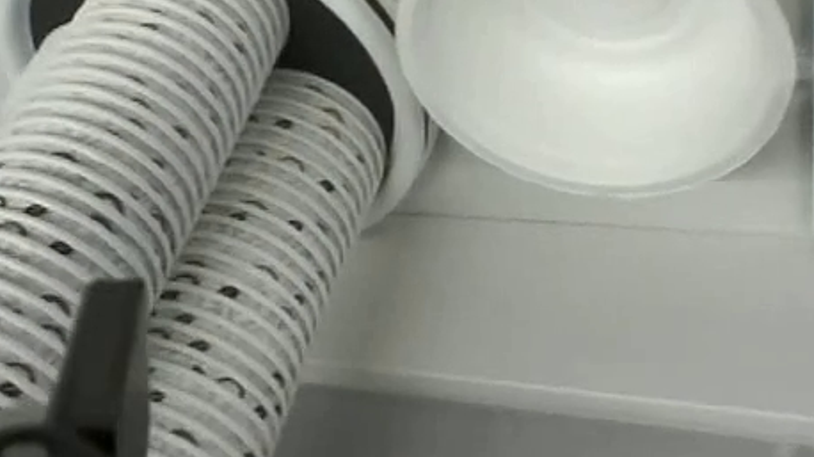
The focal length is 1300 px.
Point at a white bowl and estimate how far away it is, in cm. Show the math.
Pixel: (590, 27)
Edges: (403, 65), (785, 27)
Span in pixels = sqrt((785 - 403)**2 + (65 - 27)**2) = 384 px
Actual span ~ 15.1 cm
Depth = focal length * actual span / span in pixels = 1300 * 15.1 / 384 = 51.1 cm
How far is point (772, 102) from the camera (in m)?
0.526
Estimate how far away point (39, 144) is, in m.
0.500
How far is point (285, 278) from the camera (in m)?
0.564
